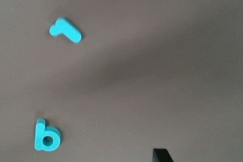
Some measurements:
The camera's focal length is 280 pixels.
Getting the fingertips onto the teal letters @ (66,30) requires moving 1.0 centimetres to the left, 6.9 centimetres up and 7.9 centimetres forward.
